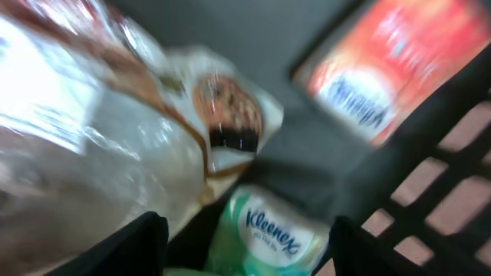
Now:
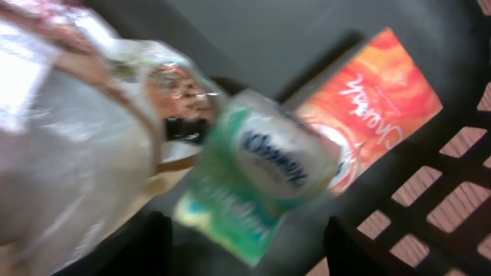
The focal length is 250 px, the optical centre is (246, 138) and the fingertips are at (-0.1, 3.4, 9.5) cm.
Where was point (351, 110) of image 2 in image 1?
[386, 53]
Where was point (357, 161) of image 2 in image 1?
[397, 109]
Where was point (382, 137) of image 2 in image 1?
[425, 78]
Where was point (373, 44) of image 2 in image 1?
out of view
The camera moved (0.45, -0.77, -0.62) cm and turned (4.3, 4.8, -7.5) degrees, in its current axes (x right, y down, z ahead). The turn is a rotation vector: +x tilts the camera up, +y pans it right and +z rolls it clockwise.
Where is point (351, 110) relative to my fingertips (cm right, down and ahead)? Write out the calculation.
Match in image 1: (386, 53)
Lens distortion: small
With the camera's turn undone = (386, 53) rotated by (-4.3, -4.8, 7.5) degrees = (365, 93)
Parallax in y = 93 − 110 = -17 px
Pixels from centre = 93 − 138 = -45 px
Depth = (focal length × move down − pixels from centre × move ahead) / parallax = (250 × (-0.77) − (-45) × (-0.62)) / (-17) = (-192.5 − 27.9) / (-17) = -220.4 / (-17) = 13.0 cm
Right of the camera = (x − centre x) × depth / focal length = (351 − 246) × 13.0 / 250 = 5.5 cm
Down from the camera = (y − centre y) × depth / focal length = (110 − 138) × 13.0 / 250 = -1.5 cm
From the fingertips = (right, down, depth) − fingertips = (5.5, -1.5, 13.0) − (-0.1, 3.4, 9.5) = (5.6, -4.9, 3.5) cm
Between the fingers? no
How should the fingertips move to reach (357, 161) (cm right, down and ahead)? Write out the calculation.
Match in image 1: (397, 109)
Lens distortion: small
With the camera's turn undone = (397, 109) rotated by (-4.3, -4.8, 7.5) degrees = (371, 146)
Parallax in y = 146 − 161 = -15 px
Pixels from centre = 146 − 138 = 8 px
Depth = (focal length × move down − pixels from centre × move ahead) / parallax = (250 × (-0.77) − 8 × (-0.62)) / (-15) = (-192.5 − (-4.96)) / (-15) = -187.54 / (-15) = 12.5 cm
Right of the camera = (x − centre x) × depth / focal length = (357 − 246) × 12.5 / 250 = 5.5 cm
Down from the camera = (y − centre y) × depth / focal length = (161 − 138) × 12.5 / 250 = 1.1 cm
From the fingertips = (right, down, depth) − fingertips = (5.5, 1.1, 12.5) − (-0.1, 3.4, 9.5) = (5.6, -2.3, 3.0) cm
Between the fingers? no
